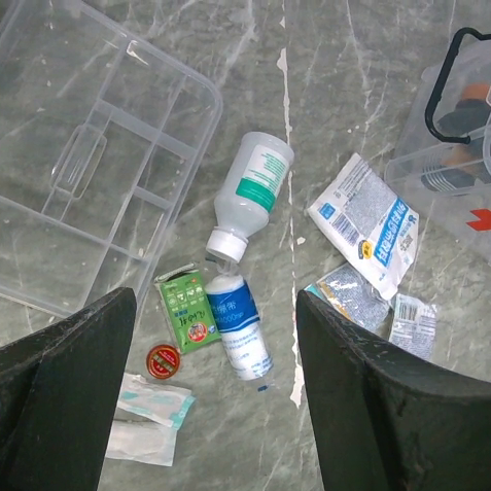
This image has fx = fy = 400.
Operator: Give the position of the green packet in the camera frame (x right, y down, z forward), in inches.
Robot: (-1.3, 1.7, 12.0)
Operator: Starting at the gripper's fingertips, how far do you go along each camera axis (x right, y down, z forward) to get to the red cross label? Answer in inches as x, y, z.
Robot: (9.4, -1.8, 8.6)
